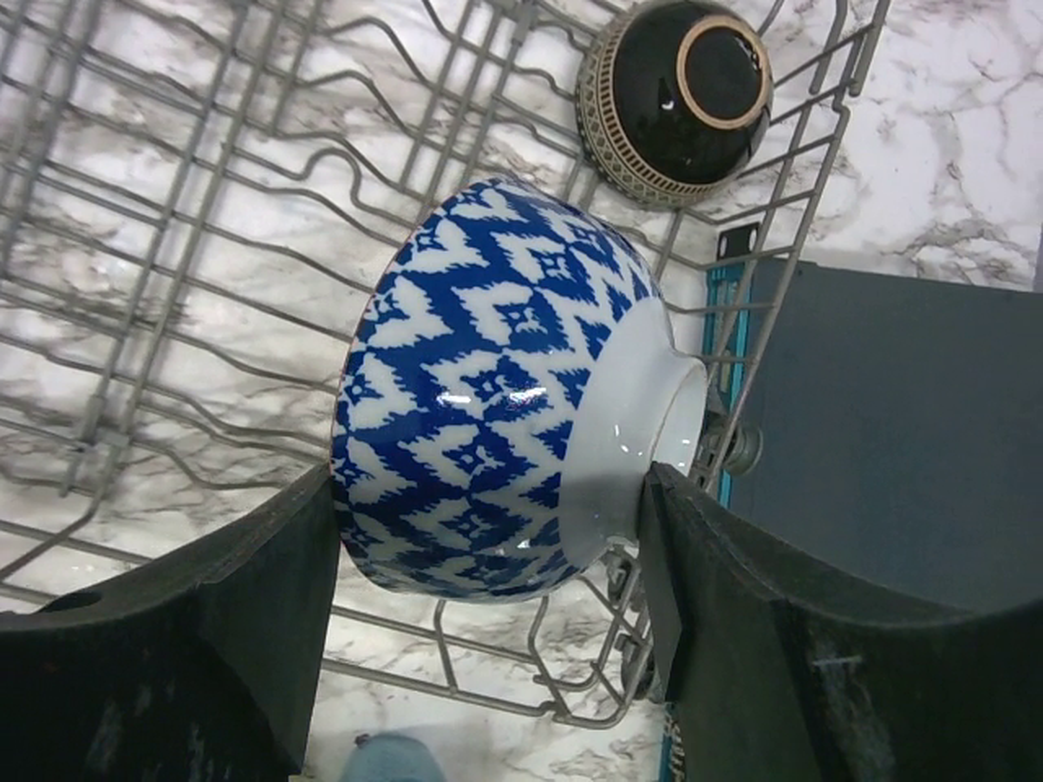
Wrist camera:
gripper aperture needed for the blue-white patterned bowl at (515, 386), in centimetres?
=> 6.6cm
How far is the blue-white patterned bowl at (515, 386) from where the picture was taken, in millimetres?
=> 122mm
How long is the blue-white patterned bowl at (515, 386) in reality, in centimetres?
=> 9.4cm
